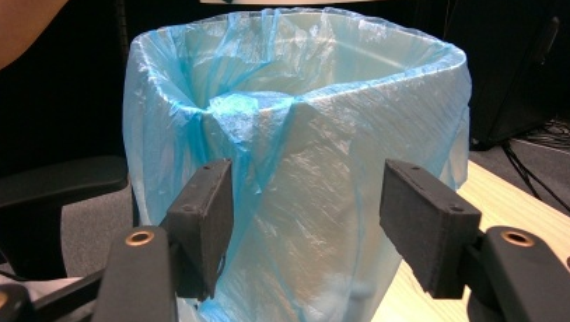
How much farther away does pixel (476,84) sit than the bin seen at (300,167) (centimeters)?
Approx. 145.4 cm.

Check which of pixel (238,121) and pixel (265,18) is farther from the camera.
Pixel (265,18).

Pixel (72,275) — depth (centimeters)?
Approx. 109.6 cm.

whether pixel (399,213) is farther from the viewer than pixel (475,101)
No.

